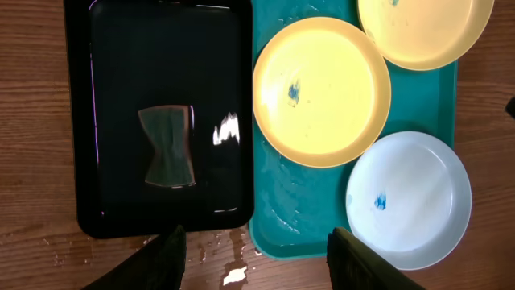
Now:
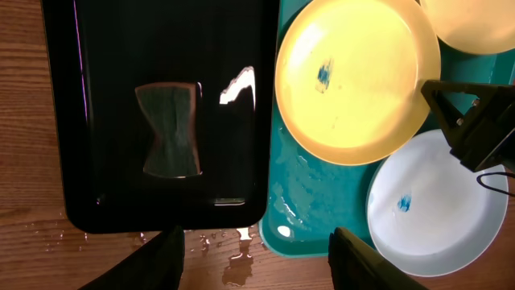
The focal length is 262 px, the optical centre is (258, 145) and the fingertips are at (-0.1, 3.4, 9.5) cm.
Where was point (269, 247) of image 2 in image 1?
[263, 252]
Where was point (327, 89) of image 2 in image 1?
[297, 104]
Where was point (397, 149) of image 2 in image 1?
[366, 149]
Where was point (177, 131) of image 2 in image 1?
[173, 145]
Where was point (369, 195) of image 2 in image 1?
[348, 197]
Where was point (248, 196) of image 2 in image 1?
[239, 203]
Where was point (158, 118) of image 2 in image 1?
[157, 134]
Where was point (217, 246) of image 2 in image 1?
[213, 253]
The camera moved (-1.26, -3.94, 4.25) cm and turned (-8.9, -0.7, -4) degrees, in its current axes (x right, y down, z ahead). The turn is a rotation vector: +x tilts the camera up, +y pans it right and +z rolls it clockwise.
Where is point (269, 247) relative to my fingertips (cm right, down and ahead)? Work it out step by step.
Same point in image 1: (263, 252)
Lens distortion: small
Without the rotation = (263, 252) rotated by (8.9, 0.7, 4) degrees = (260, 207)
Disparity in y = 207 − 247 = -40 px
Pixels from centre = 207 − 145 = 62 px
Depth = (focal length × move down − pixels from centre × move ahead) ÷ disparity = (262 × (-3.94) − 62 × 4.25) ÷ (-40) = (-1032.28 − 263.5) ÷ (-40) = -1295.78 ÷ (-40) = 32.4 cm
Right of the camera = (x − centre x) × depth ÷ focal length = (269 − 258) × 32.4 ÷ 262 = 1.4 cm
Down from the camera = (y − centre y) × depth ÷ focal length = (247 − 145) × 32.4 ÷ 262 = 12.6 cm
From the fingertips = (right, down, depth) − fingertips = (1.4, 12.6, 32.4) − (-0.1, 3.4, 9.5) = (1.5, 9.2, 22.9) cm
Between the fingers? no
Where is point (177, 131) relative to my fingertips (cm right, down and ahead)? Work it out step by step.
Same point in image 1: (173, 145)
Lens distortion: small
Without the rotation = (173, 145) rotated by (8.9, 0.7, 4) degrees = (177, 98)
Disparity in y = 98 − 131 = -33 px
Pixels from centre = 98 − 145 = -47 px
Depth = (focal length × move down − pixels from centre × move ahead) ÷ disparity = (262 × (-3.94) − (-47) × 4.25) ÷ (-33) = (-1032.28 − (-199.75)) ÷ (-33) = -832.53 ÷ (-33) = 25.2 cm
Right of the camera = (x − centre x) × depth ÷ focal length = (177 − 258) × 25.2 ÷ 262 = -7.8 cm
Down from the camera = (y − centre y) × depth ÷ focal length = (131 − 145) × 25.2 ÷ 262 = -1.3 cm
From the fingertips = (right, down, depth) − fingertips = (-7.8, -1.3, 25.2) − (-0.1, 3.4, 9.5) = (-7.7, -4.7, 15.7) cm
Between the fingers? no
